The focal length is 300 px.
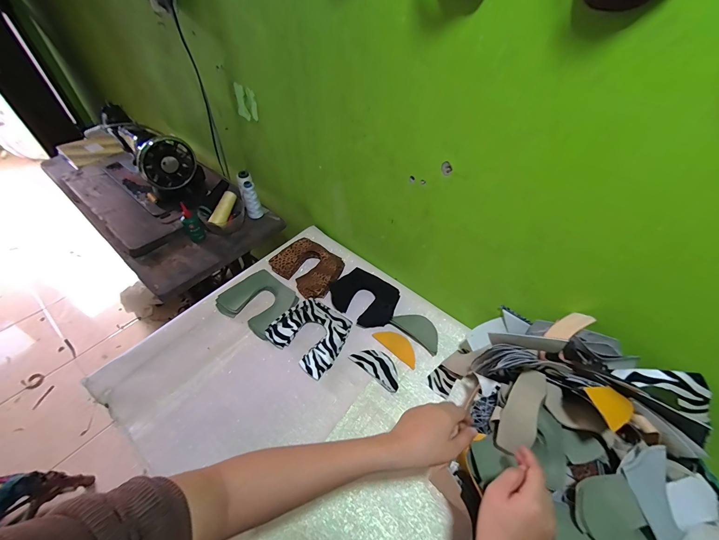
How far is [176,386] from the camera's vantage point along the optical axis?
1.961 ft

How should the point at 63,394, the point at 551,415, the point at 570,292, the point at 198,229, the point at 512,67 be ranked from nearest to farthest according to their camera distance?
the point at 512,67
the point at 551,415
the point at 570,292
the point at 198,229
the point at 63,394

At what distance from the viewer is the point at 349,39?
0.492m

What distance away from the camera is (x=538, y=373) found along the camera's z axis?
0.447 m

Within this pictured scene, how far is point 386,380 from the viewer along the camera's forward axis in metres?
0.608

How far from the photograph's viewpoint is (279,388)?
61.8 cm

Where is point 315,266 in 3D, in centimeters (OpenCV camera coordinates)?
(-11.5, -0.8, 78.9)

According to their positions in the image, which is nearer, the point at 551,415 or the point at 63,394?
the point at 551,415

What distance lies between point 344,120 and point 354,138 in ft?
0.126

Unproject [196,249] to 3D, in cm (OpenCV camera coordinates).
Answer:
(-44.7, -5.7, 83.5)

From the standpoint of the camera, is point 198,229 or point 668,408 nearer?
point 668,408

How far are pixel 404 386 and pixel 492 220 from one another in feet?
1.163

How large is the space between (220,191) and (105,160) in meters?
0.523

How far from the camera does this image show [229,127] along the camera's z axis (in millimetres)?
909

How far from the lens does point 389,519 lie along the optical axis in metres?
0.474

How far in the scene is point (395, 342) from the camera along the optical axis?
674mm

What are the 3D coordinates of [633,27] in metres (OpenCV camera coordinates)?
(0.266, -0.235, 0.295)

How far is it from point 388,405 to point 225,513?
0.347m

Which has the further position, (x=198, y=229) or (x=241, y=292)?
(x=198, y=229)

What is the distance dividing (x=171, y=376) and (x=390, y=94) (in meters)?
0.670

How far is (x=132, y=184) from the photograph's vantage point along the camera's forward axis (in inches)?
37.76

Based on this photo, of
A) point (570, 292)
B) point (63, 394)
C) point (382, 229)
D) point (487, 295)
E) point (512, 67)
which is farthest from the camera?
point (63, 394)

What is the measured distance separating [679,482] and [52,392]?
1870mm
